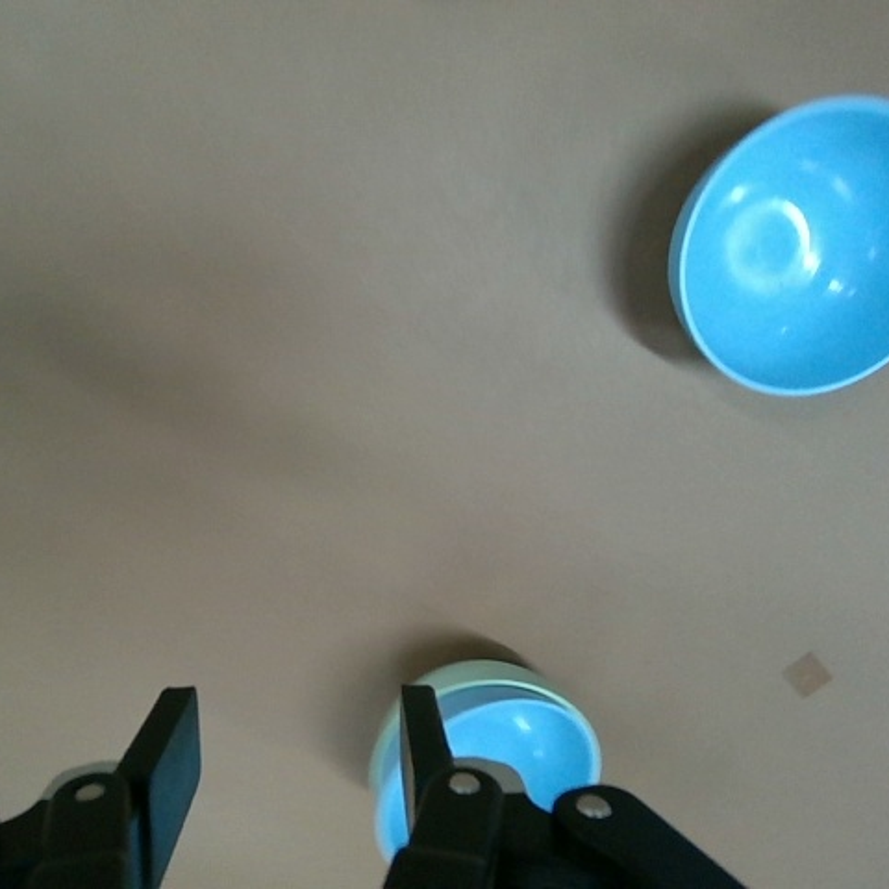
how much further does the gripper need to advance to be level with the blue bowl located at <802, 239>
Measure in cm. Number only. 22.7
Lateral shift needed to align the end effector with the blue bowl located at <802, 239> in cm? Number only. Use signs: + is right. 25.2
What is the up/down distance the TCP must travel in the tool frame to align with the blue bowl located at <802, 239> in cm? Number only. Use signs: + is down. -15.6
